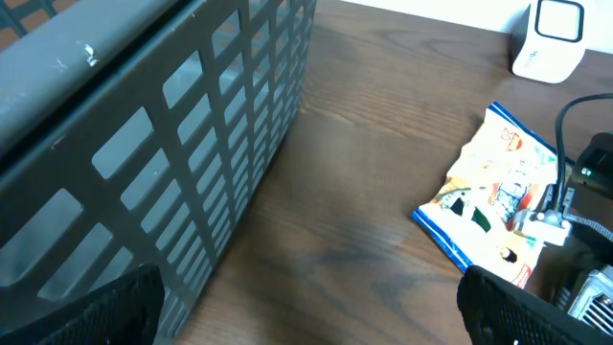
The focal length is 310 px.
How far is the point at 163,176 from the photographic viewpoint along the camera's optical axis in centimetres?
13.5

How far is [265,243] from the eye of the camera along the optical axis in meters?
0.327

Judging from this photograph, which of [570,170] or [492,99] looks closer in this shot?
[570,170]

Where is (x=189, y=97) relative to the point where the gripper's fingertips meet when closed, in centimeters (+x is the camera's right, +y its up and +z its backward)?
(-4.9, 6.5, -3.4)

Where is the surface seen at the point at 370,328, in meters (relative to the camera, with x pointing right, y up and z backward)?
(0.057, -0.145, -0.290)

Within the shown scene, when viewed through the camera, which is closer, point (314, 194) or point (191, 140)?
point (191, 140)

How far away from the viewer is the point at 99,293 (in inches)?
2.92

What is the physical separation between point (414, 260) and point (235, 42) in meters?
0.279

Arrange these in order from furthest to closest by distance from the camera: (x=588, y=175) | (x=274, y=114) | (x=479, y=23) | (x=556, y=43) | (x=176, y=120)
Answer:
(x=479, y=23)
(x=556, y=43)
(x=588, y=175)
(x=274, y=114)
(x=176, y=120)

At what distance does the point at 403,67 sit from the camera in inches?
20.19

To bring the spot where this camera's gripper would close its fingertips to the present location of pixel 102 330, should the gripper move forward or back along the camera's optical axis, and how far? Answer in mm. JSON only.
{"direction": "back", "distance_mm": 22}

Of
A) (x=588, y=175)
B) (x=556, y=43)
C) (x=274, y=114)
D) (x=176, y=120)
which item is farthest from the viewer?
(x=556, y=43)

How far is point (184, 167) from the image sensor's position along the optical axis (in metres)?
0.150

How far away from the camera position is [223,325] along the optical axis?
0.926 ft

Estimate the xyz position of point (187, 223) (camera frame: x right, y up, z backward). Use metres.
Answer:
(-0.070, -0.029, -0.179)

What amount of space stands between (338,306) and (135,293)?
0.245 metres

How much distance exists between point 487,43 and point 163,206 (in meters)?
0.635

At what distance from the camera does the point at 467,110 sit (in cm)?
46.6

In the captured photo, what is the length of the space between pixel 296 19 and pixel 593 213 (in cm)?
41.4

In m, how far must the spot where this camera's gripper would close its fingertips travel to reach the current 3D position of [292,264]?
0.231

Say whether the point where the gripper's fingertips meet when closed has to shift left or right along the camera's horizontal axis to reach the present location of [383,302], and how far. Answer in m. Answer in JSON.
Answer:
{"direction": "right", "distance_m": 0.074}

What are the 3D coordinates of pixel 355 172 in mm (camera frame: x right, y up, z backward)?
(58, 1, -387)

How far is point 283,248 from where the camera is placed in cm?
32.6

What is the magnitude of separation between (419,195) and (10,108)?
0.369 metres

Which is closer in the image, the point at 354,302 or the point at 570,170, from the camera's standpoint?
the point at 354,302

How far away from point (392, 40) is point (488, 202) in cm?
35.0

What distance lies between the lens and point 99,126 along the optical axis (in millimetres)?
86
